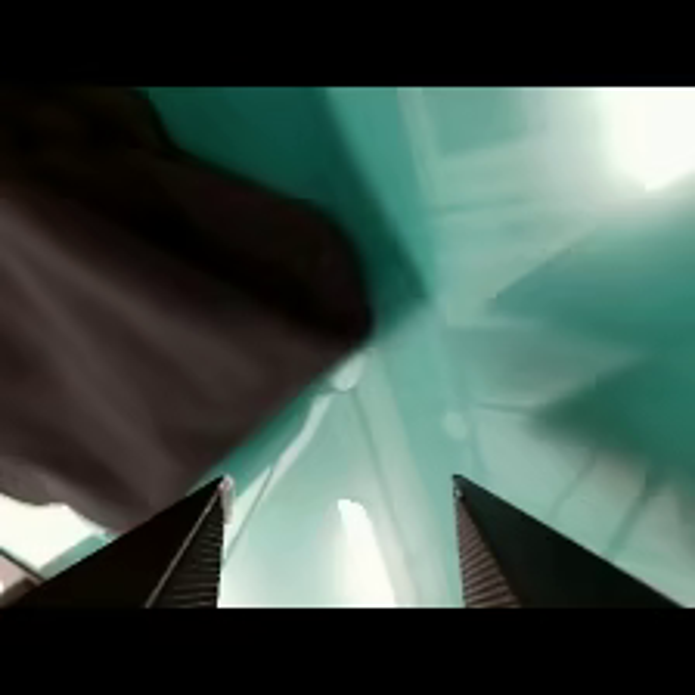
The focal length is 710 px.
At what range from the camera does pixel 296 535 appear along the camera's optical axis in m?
0.229

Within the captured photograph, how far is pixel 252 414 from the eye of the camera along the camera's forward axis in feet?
0.630

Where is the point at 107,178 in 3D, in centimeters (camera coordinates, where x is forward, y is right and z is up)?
(19.0, -5.2, 5.5)

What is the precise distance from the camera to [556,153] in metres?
0.117

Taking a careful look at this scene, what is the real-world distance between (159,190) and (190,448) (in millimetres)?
76

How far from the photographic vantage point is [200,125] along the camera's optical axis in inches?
6.73

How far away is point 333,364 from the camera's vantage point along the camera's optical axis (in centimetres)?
17.3

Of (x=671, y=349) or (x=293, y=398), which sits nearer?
(x=671, y=349)

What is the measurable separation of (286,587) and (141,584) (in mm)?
145

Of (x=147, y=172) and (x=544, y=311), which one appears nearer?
(x=544, y=311)

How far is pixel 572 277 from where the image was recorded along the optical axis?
0.408 feet

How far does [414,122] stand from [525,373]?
5.3 cm

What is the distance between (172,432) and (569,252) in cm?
13.0

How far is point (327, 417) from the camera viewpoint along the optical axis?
0.188m

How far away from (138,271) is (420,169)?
0.082 meters

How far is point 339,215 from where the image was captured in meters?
0.154

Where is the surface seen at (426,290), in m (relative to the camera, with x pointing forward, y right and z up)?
(0.146, 0.026, 0.020)

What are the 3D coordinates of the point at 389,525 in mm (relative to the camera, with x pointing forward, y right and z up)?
(193, 24, -38)

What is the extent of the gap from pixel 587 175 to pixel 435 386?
2.25 inches

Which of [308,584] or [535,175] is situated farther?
[308,584]

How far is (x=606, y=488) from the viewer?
0.459 ft
